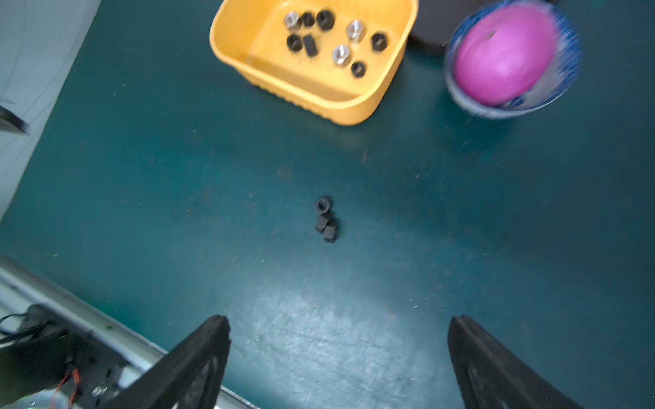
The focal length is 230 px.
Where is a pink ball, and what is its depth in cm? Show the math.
Location: (506, 54)
Edges: (472, 28), (539, 77)
Size in the image = √((539 − 472)² + (77 − 28)²) = 83 px
Real size ≈ 7.6 cm
Depth = focal length × real size / size in the image = 230 × 7.6 / 83 = 21.1 cm
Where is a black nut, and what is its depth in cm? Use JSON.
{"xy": [326, 16], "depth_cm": 33.8}
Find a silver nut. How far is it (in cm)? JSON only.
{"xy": [342, 51], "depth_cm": 32.6}
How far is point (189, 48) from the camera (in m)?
0.400
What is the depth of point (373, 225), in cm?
28.0
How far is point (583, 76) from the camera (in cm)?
26.5
